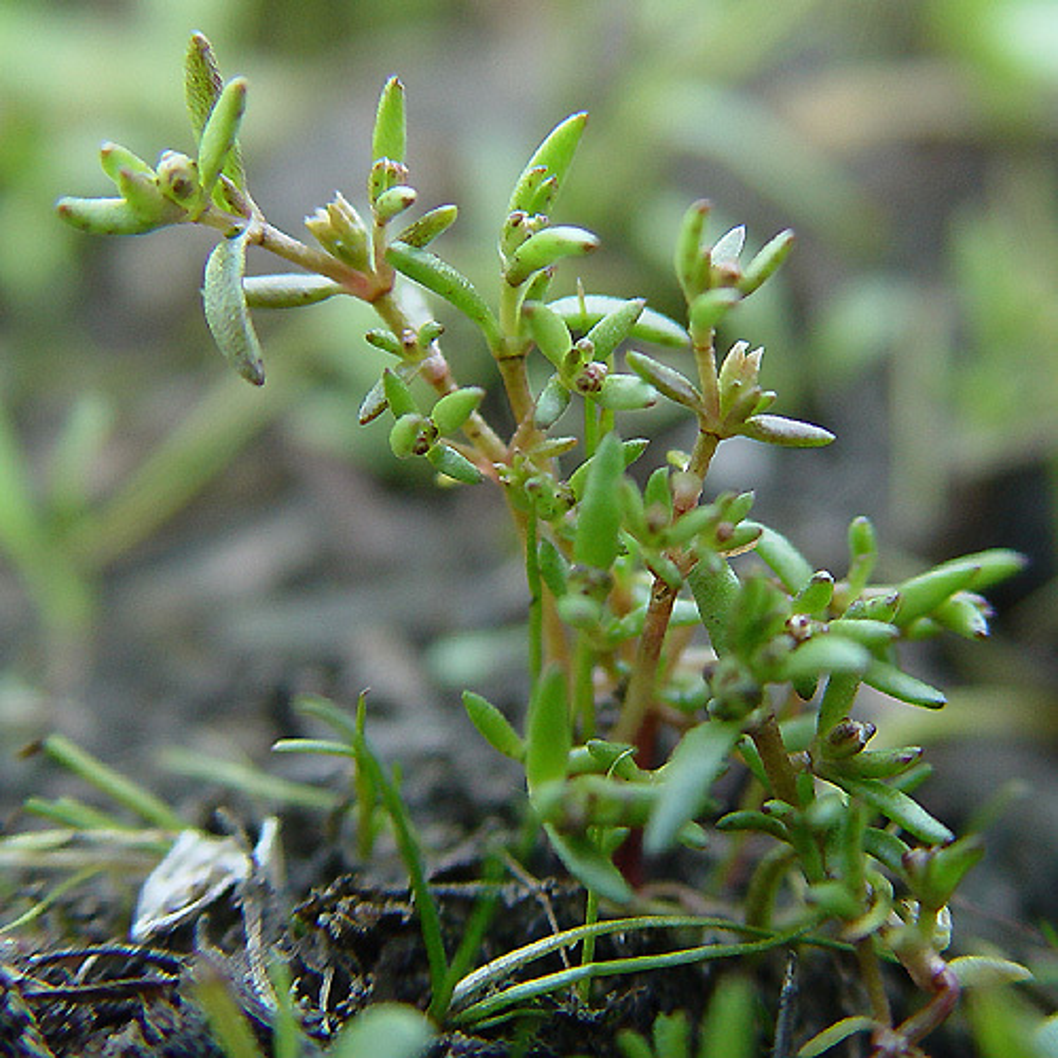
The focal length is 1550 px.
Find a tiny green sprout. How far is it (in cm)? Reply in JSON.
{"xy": [610, 585], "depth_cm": 5.4}
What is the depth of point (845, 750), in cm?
5.4
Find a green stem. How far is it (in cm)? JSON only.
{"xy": [663, 602], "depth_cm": 5.5}
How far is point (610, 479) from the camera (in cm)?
5.1
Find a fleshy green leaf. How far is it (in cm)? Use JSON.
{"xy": [231, 307], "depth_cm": 5.2}
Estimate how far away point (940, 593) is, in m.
0.056
